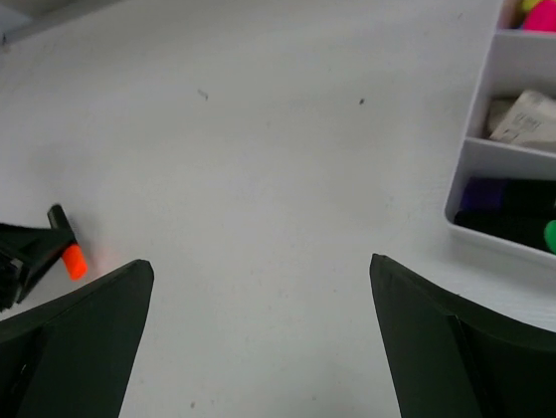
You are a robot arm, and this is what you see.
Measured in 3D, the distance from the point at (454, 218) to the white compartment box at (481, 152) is 5 cm.
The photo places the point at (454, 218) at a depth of 26 cm.
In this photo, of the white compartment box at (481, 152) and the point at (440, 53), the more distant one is the point at (440, 53).
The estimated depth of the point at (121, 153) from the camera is 48 cm.
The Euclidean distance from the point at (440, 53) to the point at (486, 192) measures 14 cm.
